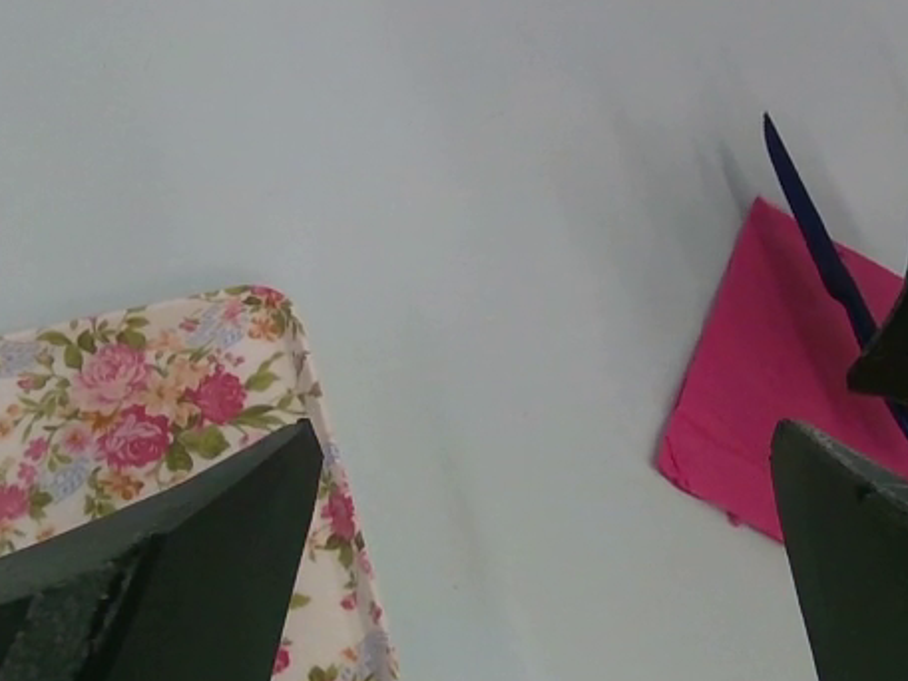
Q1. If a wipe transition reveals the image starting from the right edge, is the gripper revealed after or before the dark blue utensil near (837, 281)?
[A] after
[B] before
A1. [A] after

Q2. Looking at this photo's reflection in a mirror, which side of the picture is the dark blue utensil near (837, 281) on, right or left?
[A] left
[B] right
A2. [A] left

